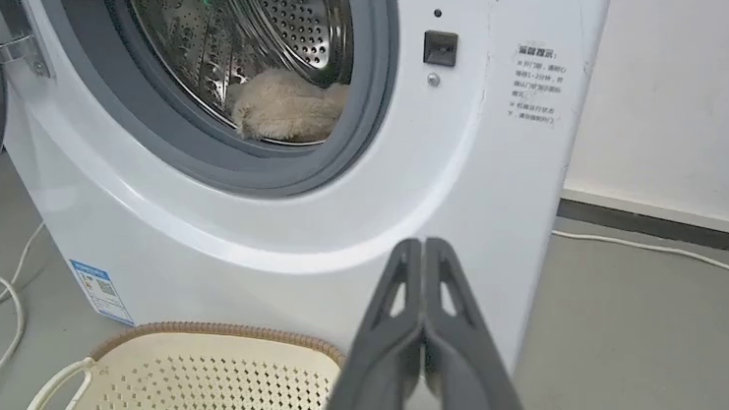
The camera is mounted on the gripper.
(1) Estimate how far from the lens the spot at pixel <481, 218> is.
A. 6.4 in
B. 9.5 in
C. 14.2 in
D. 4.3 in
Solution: C.
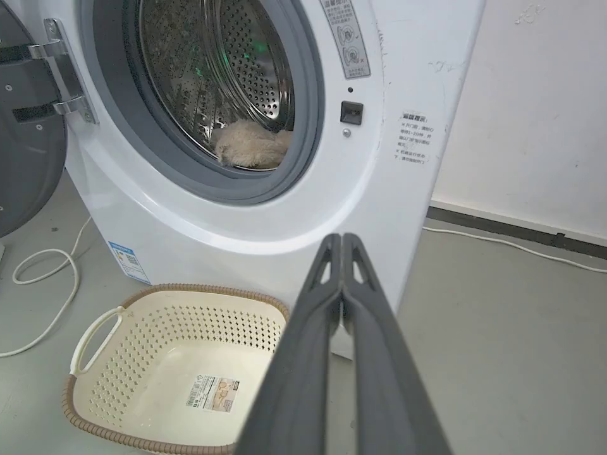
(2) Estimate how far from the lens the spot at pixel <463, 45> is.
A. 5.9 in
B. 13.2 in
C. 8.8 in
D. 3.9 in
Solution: C.
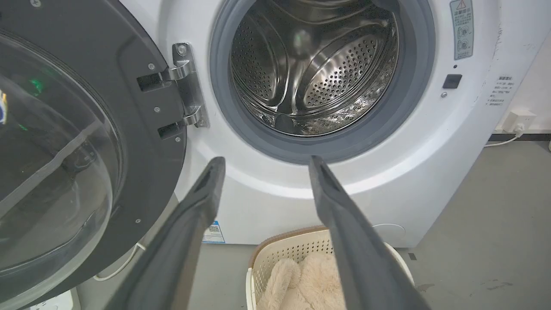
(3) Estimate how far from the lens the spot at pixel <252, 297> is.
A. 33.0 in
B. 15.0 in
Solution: B.
